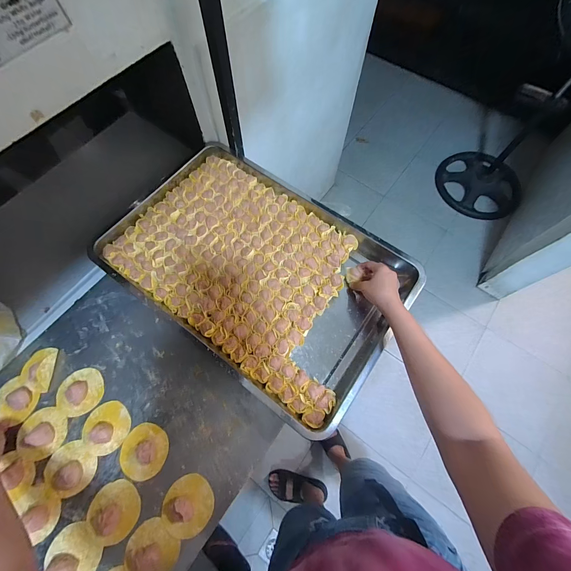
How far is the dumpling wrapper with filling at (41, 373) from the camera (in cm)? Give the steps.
Edges: (54, 348), (40, 393)
Physical span ≈ 8.7 cm
Apparent span = √((54 − 40)² + (393 − 348)²) = 47 px
Focal length ≈ 280 px
Depth = focal length × physical span ÷ apparent span = 280 × 8.7 ÷ 47 = 51.8 cm
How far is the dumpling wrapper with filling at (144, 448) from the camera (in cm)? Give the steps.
Edges: (143, 422), (143, 481)
Physical span ≈ 10.0 cm
Apparent span = 481 − 422 = 59 px
Depth = focal length × physical span ÷ apparent span = 280 × 10.0 ÷ 59 = 47.5 cm
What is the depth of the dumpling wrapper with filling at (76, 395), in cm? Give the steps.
Edges: (80, 369), (80, 416)
Physical span ≈ 8.4 cm
Apparent span = 416 − 369 = 47 px
Depth = focal length × physical span ÷ apparent span = 280 × 8.4 ÷ 47 = 50.0 cm
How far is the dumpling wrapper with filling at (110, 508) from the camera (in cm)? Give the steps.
Edges: (91, 530), (138, 492)
Physical span ≈ 9.5 cm
Apparent span = √((138 − 91)² + (530 − 492)²) = 60 px
Depth = focal length × physical span ÷ apparent span = 280 × 9.5 ÷ 60 = 44.3 cm
